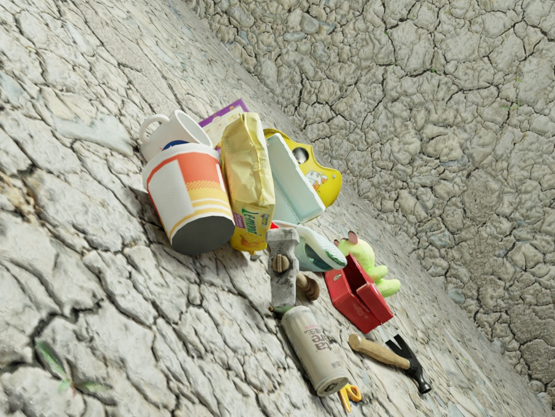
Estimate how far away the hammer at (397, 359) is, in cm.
122.2
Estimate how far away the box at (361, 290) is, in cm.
129.4
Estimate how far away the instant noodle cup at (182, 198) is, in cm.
82.4
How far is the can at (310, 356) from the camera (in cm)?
87.1
